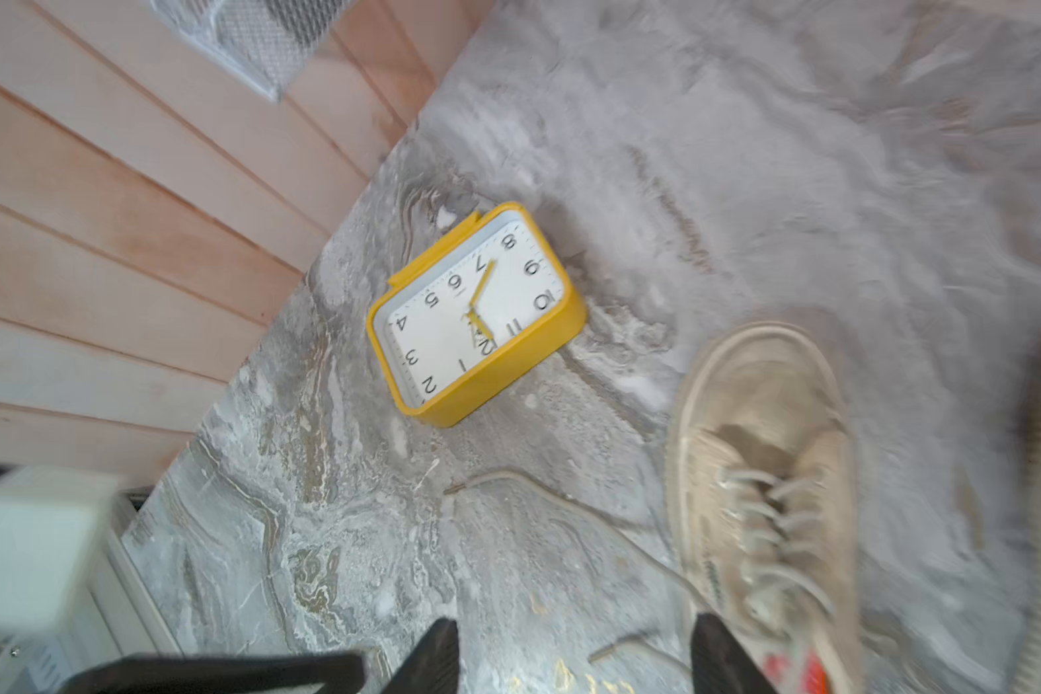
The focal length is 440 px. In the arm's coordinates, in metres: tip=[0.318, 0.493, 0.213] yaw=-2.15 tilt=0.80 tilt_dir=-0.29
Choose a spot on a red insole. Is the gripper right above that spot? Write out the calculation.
Red insole: pixel (811, 687)
Spot straight below the gripper: (671, 573)
Error right in the image ≈ 0.063 m
Error up in the image ≈ -0.036 m
Image right, in the arm's axes = (cos(yaw), sin(yaw)) = (cos(-2.15), sin(-2.15)) = (-0.547, -0.837)
Image up, in the arm's axes = (-sin(yaw), cos(yaw)) = (0.837, -0.547)
Move = error right × image right + error up × image up = 0.063 × (-0.547, -0.837) + (-0.036) × (0.837, -0.547) = (-0.065, -0.033) m
Goal = tip + move = (0.318, 0.493) + (-0.065, -0.033) = (0.253, 0.460) m
Distance to move = √((-0.065)² + (-0.033)²) = 0.073 m
Lined up (within 0.02 m)? 0.073 ≥ 0.02, so no
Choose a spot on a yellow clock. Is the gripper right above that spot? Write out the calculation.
Yellow clock: pixel (475, 316)
Spot straight below the gripper: (671, 573)
Error right in the image ≈ -0.126 m
Error up in the image ≈ 0.161 m
Image right, in the arm's axes = (cos(yaw), sin(yaw)) = (cos(-2.15), sin(-2.15)) = (-0.547, -0.837)
Image up, in the arm's axes = (-sin(yaw), cos(yaw)) = (0.837, -0.547)
Move = error right × image right + error up × image up = -0.126 × (-0.547, -0.837) + 0.161 × (0.837, -0.547) = (0.204, 0.017) m
Goal = tip + move = (0.318, 0.493) + (0.204, 0.017) = (0.522, 0.510) m
Distance to move = √(0.204² + 0.017²) = 0.205 m
Lined up (within 0.02 m)? 0.205 ≥ 0.02, so no
